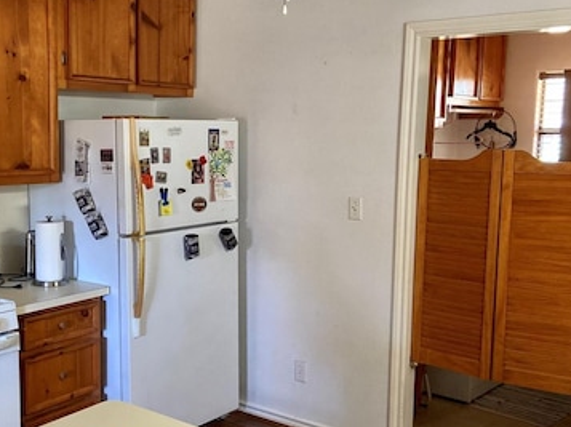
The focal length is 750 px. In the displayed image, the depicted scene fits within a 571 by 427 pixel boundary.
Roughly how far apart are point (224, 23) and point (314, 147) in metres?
0.84

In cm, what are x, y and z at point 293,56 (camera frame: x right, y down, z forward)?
(4, -76, 365)

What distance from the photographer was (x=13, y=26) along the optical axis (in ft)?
10.0

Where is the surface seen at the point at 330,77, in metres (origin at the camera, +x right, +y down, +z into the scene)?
(0.21, -0.64, 3.55)

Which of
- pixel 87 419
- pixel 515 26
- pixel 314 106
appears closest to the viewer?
pixel 87 419

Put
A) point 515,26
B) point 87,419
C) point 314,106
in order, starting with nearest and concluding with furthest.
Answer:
point 87,419 → point 515,26 → point 314,106

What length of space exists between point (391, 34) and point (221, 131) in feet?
2.98

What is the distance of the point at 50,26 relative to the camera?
3.22 m

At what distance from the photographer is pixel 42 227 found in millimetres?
3232

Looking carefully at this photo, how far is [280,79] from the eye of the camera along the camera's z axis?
146 inches

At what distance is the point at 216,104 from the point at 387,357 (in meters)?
1.56

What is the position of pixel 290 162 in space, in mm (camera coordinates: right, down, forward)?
(21, -254, 3723)

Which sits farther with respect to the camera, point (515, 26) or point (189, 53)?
point (189, 53)

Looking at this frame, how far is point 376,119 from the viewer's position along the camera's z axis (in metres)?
3.44

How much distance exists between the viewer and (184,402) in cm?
357

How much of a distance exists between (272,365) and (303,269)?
1.86ft

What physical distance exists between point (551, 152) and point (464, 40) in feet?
3.68

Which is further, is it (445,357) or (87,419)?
(445,357)

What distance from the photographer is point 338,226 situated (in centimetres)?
361

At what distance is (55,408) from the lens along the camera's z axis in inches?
123

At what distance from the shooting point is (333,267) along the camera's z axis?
3.64m

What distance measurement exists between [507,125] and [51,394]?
376cm
